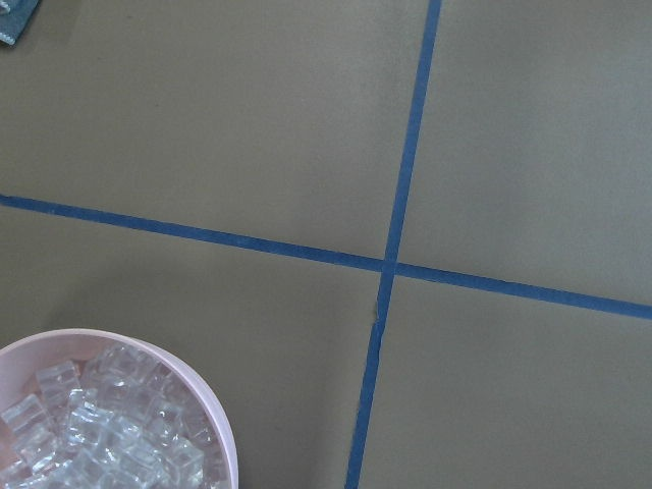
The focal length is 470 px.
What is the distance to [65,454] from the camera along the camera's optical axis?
32.5 centimetres

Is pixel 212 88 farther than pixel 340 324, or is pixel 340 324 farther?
pixel 212 88

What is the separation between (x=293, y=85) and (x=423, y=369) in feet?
0.843

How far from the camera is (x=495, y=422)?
1.176 feet

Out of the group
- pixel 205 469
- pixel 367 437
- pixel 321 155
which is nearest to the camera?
pixel 205 469

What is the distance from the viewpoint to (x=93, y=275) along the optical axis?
39.7 centimetres

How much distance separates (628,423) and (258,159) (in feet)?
1.157

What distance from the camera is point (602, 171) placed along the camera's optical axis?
372 mm

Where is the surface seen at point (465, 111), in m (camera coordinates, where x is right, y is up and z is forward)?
(0.113, 0.108, 0.386)

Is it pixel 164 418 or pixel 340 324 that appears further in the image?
pixel 340 324

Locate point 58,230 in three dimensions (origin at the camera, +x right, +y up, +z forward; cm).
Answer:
(-23.1, 1.0, 40.4)

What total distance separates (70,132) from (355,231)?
0.867ft

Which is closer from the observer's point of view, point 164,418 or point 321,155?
point 164,418

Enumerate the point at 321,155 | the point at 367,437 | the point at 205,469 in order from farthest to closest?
1. the point at 321,155
2. the point at 367,437
3. the point at 205,469

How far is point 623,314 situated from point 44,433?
1.430ft

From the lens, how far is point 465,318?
369 mm

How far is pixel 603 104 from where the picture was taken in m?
0.377

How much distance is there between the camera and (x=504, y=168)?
37.8 cm

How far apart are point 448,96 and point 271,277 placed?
0.209 metres

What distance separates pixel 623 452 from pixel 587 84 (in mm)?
287

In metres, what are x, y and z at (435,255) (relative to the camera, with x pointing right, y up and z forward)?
(0.086, -0.010, 0.375)

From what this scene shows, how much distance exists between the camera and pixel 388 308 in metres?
0.374

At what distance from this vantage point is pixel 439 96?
389 mm
